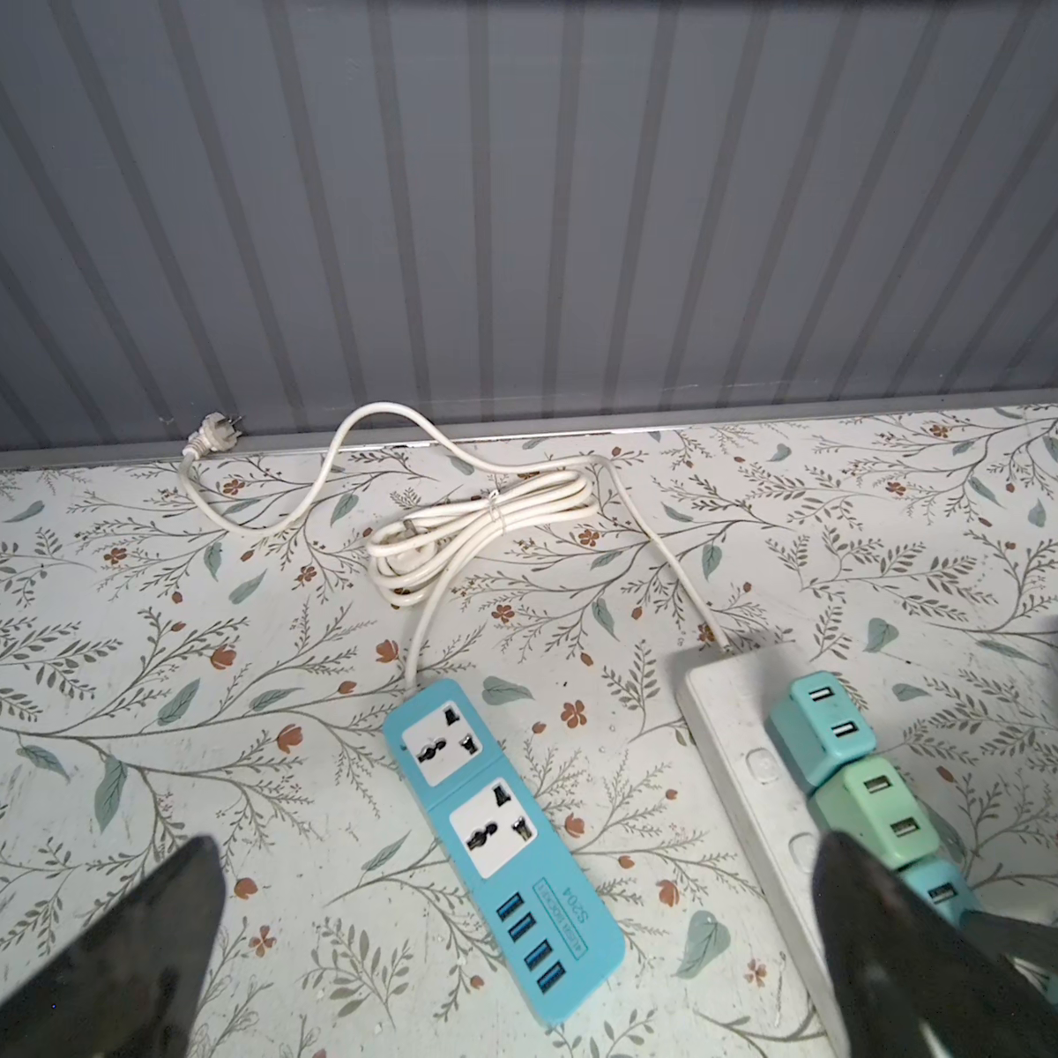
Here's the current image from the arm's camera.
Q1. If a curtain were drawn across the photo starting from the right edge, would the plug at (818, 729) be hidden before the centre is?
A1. yes

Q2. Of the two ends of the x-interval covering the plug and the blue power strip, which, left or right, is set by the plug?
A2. right

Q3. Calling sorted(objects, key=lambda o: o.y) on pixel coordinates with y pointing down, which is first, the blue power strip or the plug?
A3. the plug

